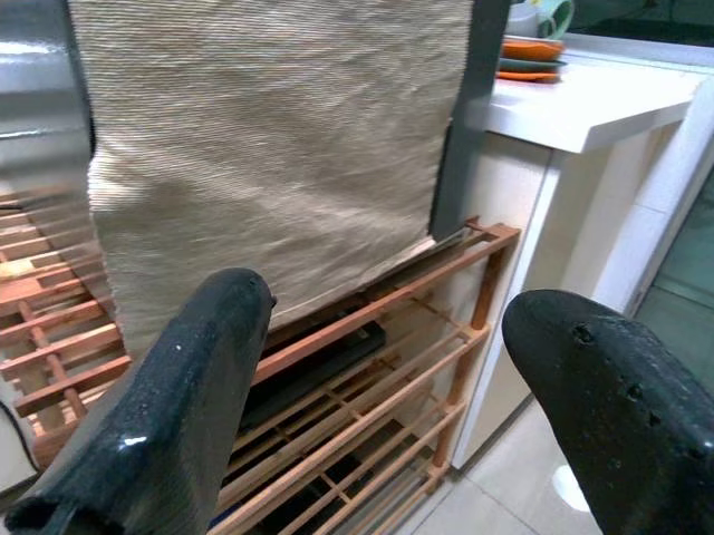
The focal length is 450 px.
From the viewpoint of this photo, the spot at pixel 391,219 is 0.416 meters away.
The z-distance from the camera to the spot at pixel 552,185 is 0.574 meters.
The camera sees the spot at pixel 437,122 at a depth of 0.408 meters.
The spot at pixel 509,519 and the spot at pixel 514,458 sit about 0.129 meters from each other.
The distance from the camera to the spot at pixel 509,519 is 0.854 meters.
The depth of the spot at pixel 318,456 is 0.480 meters.
